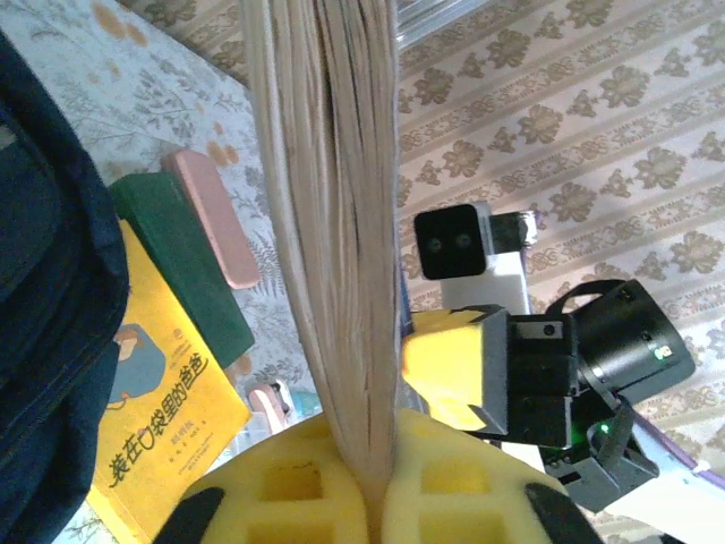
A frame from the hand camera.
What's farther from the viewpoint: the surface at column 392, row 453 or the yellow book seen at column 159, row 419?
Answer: I think the yellow book seen at column 159, row 419.
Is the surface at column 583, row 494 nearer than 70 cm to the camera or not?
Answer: Yes
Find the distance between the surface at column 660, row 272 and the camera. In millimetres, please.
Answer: It's about 678 mm away.
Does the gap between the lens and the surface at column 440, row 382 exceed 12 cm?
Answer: Yes
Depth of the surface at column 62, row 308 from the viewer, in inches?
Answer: That's 9.2 in.
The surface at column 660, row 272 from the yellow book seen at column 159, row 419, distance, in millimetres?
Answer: I'd say 714 mm.
